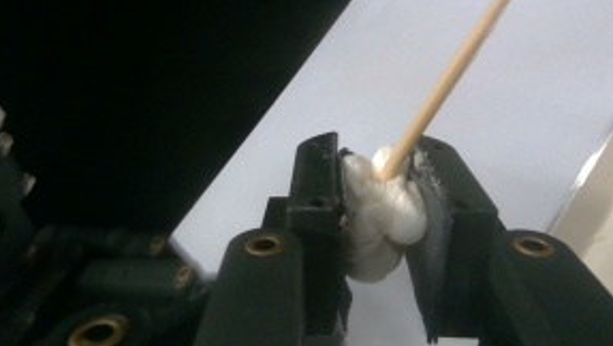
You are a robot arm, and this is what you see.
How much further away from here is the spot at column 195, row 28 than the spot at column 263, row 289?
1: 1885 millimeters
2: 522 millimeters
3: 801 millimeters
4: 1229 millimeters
3
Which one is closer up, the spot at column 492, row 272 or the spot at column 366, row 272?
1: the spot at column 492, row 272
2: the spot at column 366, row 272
1
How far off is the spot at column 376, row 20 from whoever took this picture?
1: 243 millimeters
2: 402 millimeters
2
